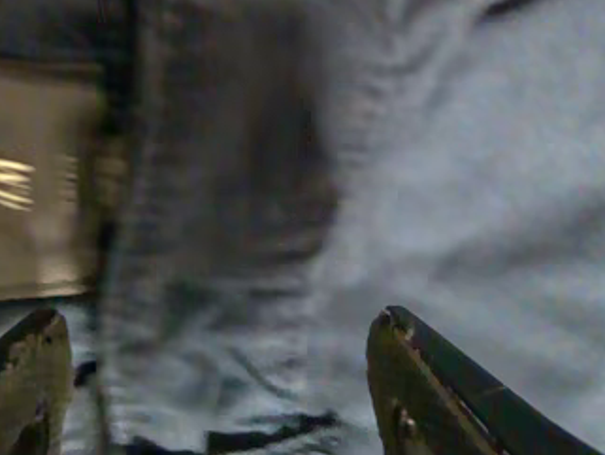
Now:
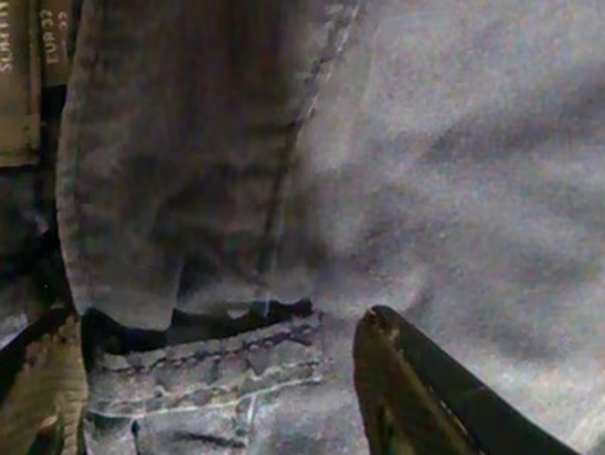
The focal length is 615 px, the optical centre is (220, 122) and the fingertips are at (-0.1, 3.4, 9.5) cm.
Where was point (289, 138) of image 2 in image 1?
[310, 263]
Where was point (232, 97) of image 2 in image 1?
[259, 230]
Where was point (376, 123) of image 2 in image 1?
[388, 247]
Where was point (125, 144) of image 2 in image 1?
[166, 272]
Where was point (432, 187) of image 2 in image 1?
[443, 303]
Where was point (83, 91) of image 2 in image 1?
[133, 230]
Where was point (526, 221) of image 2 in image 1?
[530, 335]
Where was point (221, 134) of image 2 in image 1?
[250, 261]
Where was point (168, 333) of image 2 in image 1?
[205, 453]
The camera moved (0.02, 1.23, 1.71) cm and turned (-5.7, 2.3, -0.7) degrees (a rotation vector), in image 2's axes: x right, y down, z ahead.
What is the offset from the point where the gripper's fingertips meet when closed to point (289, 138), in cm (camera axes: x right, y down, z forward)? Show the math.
In image 1: (310, 263)
Lens distortion: small
Without the rotation = (310, 263) rotated by (5.7, -2.3, 0.7) degrees = (282, 200)
Disparity in y = 200 - 138 = 62 px
Pixels from centre = 200 - 122 = 78 px
Depth = (focal length × move down - pixels from centre × move ahead) / disparity = (615 × 1.23 - 78 × 1.71) / 62 = (756.45 - 133.38) / 62 = 623.07 / 62 = 10.0 cm
Right of the camera = (x - centre x) × depth / focal length = (289 - 220) × 10.0 / 615 = 1.1 cm
Down from the camera = (y - centre y) × depth / focal length = (138 - 122) × 10.0 / 615 = 0.3 cm
From the fingertips = (right, down, depth) - fingertips = (1.1, 0.3, 10.0) - (-0.1, 3.4, 9.5) = (1.2, -3.1, 0.5) cm
Would closing now pinch that exact spot? no
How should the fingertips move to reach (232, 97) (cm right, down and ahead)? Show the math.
In image 1: (259, 230)
Lens distortion: small
Without the rotation = (259, 230) rotated by (5.7, -2.3, 0.7) degrees = (233, 168)
Disparity in y = 168 - 97 = 71 px
Pixels from centre = 168 - 122 = 46 px
Depth = (focal length × move down - pixels from centre × move ahead) / disparity = (615 × 1.23 - 46 × 1.71) / 71 = (756.45 - 78.66) / 71 = 677.79 / 71 = 9.5 cm
Right of the camera = (x - centre x) × depth / focal length = (232 - 220) × 9.5 / 615 = 0.2 cm
Down from the camera = (y - centre y) × depth / focal length = (97 - 122) × 9.5 / 615 = -0.4 cm
From the fingertips = (right, down, depth) - fingertips = (0.2, -0.4, 9.5) - (-0.1, 3.4, 9.5) = (0.3, -3.8, 0.0) cm
Would closing now pinch that exact spot? no
